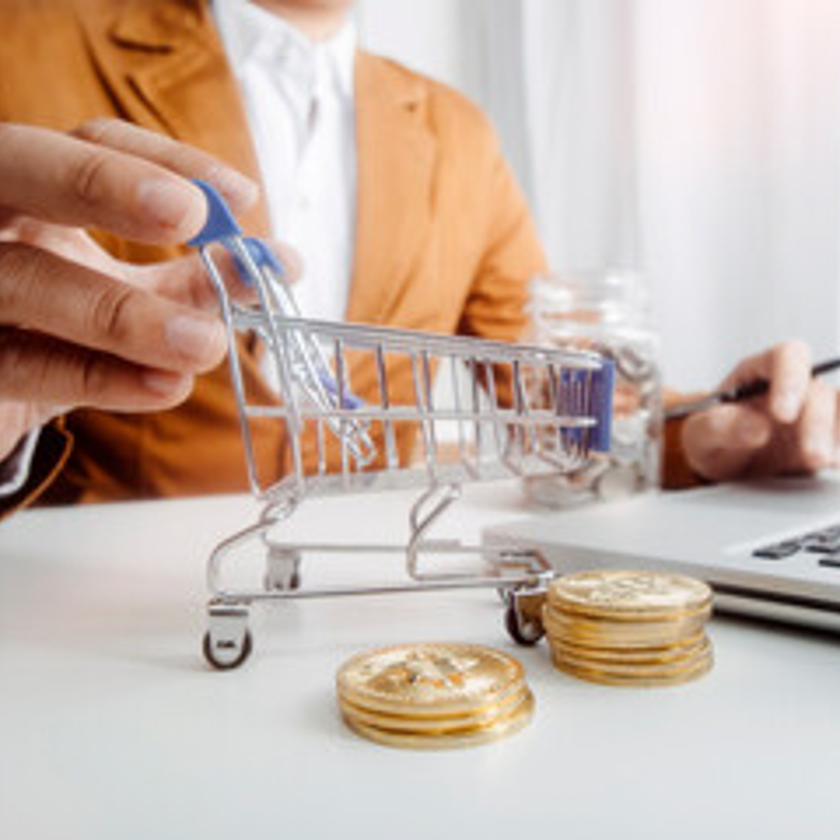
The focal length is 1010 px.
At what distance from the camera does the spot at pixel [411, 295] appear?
71.3 cm from the camera.

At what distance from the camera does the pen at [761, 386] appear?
47.9 cm from the camera.

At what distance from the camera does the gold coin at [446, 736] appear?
20.8 cm from the camera.

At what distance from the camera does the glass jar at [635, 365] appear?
48.7 cm from the camera.

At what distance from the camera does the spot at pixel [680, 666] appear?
24.1 cm from the camera.

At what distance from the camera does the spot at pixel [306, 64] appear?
72.3 cm from the camera.

